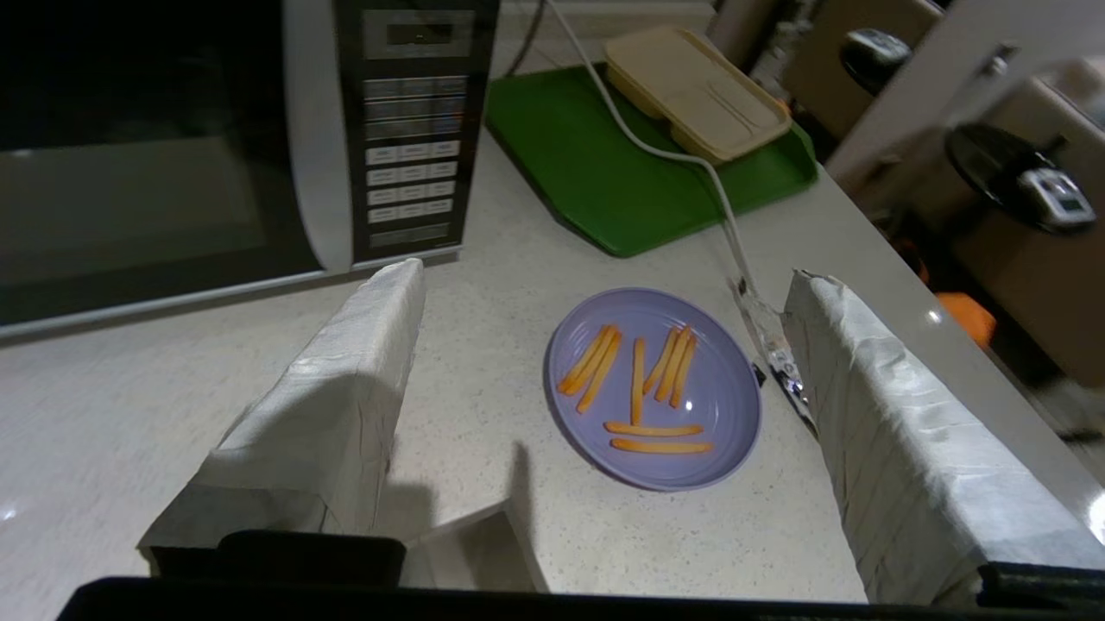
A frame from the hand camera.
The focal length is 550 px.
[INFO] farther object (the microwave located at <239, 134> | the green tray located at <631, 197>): green tray
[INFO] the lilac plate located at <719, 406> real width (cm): 19.1
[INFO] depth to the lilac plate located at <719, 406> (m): 0.502
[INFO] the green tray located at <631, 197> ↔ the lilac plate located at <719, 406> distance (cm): 23.8
